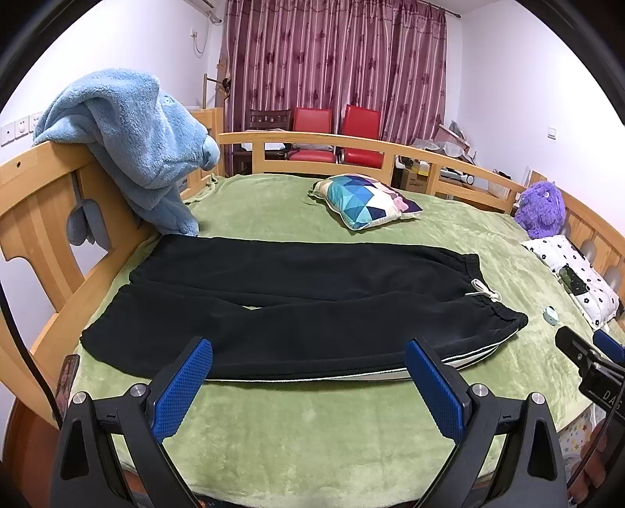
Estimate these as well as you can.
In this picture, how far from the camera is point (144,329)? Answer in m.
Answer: 0.347 meters
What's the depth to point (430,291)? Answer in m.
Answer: 0.502 meters
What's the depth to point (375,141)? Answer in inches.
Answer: 38.7 inches
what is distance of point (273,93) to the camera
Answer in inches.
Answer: 71.8 inches
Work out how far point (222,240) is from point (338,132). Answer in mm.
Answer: 1939 millimeters
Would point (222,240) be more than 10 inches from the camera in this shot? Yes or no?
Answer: yes
